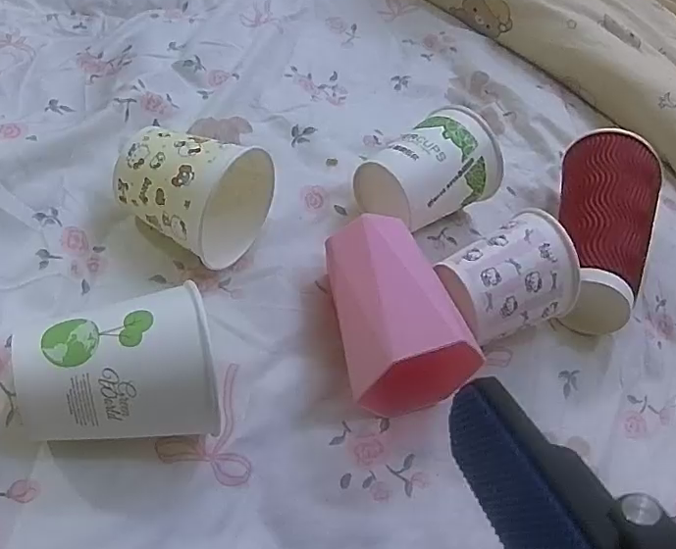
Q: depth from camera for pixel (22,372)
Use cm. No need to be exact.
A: 21 centimetres
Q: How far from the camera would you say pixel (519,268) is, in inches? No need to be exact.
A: 13 inches
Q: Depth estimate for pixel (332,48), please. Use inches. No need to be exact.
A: 20 inches
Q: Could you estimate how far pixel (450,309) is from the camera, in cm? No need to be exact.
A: 29 centimetres
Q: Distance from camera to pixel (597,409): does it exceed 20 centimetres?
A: Yes
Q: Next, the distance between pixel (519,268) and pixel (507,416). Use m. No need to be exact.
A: 0.24 metres
